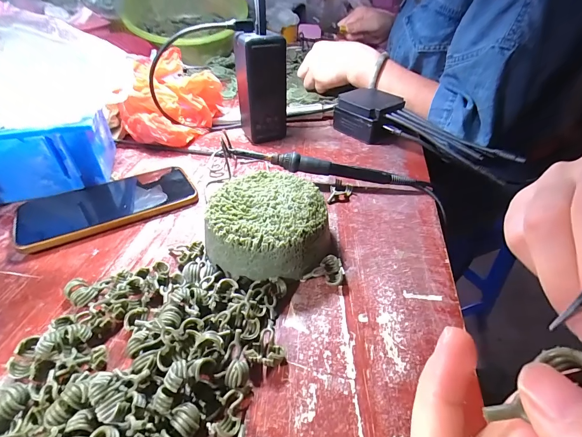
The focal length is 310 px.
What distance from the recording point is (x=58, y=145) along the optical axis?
297 millimetres

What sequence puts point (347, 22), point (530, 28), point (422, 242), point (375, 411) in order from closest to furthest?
point (375, 411) < point (422, 242) < point (530, 28) < point (347, 22)

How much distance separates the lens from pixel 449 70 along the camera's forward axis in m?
0.432

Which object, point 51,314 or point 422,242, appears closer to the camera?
point 51,314

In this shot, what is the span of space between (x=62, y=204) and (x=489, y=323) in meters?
1.289

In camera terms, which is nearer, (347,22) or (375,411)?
(375,411)

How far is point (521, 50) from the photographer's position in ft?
1.185

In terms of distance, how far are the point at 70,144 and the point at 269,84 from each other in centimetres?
23.3

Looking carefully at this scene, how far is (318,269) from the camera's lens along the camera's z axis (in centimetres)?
25.1

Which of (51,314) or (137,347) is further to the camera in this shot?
(51,314)

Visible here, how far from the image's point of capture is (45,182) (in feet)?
1.067

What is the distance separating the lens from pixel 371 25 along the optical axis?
0.618 m

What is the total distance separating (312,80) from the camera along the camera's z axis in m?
0.530

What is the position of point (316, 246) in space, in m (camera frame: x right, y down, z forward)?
(0.021, 0.023, 0.251)

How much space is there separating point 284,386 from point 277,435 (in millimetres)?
25

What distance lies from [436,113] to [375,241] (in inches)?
10.60

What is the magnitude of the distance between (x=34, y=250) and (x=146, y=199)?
7.27 inches

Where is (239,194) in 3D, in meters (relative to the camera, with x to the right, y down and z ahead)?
(-0.045, -0.021, 0.267)

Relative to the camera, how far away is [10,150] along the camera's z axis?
11.65 inches

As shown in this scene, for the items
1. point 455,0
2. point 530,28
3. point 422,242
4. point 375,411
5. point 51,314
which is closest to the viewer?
point 375,411

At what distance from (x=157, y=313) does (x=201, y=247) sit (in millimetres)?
68

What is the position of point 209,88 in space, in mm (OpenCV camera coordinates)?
(-116, -185, 439)

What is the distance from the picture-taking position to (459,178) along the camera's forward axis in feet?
2.234
